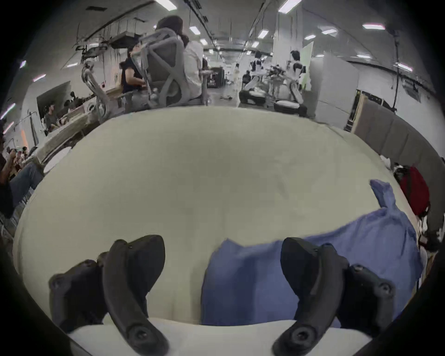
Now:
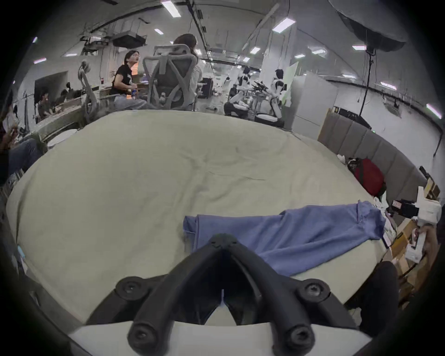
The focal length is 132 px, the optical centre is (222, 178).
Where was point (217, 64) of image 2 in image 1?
[226, 52]
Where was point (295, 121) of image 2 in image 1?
[318, 107]
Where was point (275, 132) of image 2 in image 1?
[313, 128]
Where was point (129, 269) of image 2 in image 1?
out of view
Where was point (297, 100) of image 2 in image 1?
[318, 83]
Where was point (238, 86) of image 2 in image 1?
[252, 72]
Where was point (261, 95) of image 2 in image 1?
[278, 79]
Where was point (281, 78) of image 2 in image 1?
[298, 60]
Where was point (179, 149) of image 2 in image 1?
[161, 210]
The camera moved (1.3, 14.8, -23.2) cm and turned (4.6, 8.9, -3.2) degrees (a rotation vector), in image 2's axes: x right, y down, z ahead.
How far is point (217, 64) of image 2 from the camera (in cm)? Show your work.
Match in image 1: (226, 52)
Lens distortion: too large to triangulate
Depth ≈ 525.9 cm
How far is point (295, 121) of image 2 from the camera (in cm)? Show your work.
Match in image 1: (318, 107)
Lens distortion: too large to triangulate
Depth ≈ 279.1 cm
